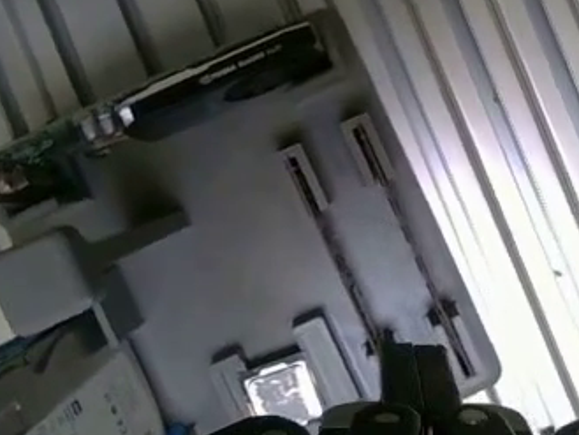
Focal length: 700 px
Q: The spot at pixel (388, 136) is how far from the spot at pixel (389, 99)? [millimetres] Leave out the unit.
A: 19
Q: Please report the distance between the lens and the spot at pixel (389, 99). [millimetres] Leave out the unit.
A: 356
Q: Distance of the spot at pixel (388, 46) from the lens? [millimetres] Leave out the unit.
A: 353
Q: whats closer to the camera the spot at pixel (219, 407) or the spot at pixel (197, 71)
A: spot at pixel (197, 71)
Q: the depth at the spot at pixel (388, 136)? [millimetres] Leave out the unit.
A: 356
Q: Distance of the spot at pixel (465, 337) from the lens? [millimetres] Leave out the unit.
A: 360
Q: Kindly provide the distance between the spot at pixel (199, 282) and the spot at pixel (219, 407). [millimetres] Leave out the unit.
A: 67
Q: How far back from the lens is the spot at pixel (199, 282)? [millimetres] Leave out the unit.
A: 373
